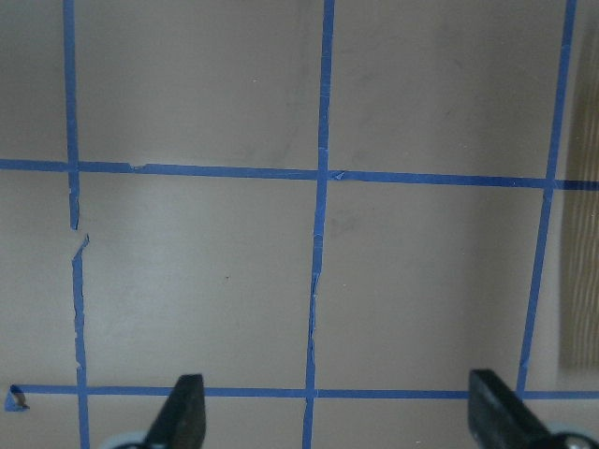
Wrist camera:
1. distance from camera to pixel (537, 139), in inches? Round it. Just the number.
17
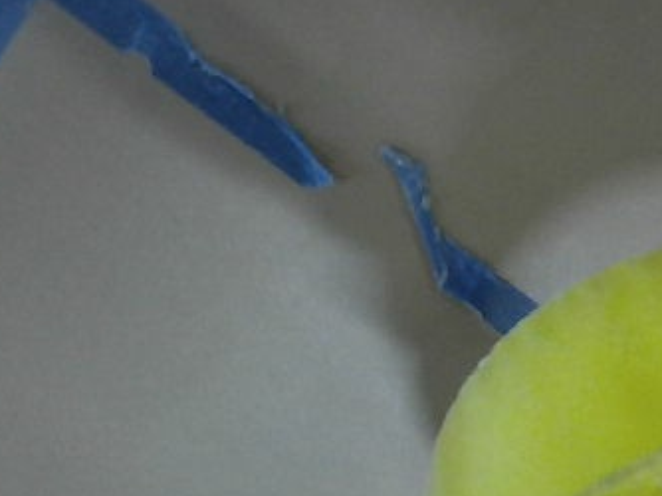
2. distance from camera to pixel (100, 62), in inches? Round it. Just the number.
7
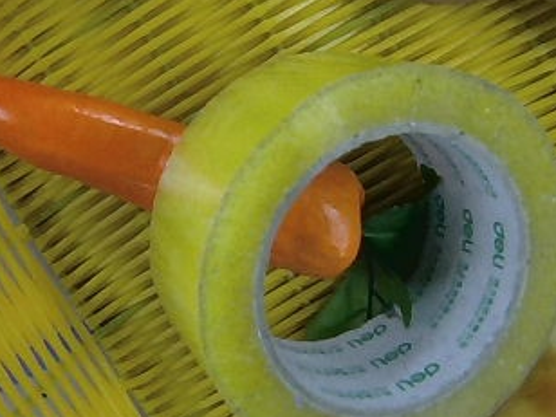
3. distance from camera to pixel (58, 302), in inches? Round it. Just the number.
11
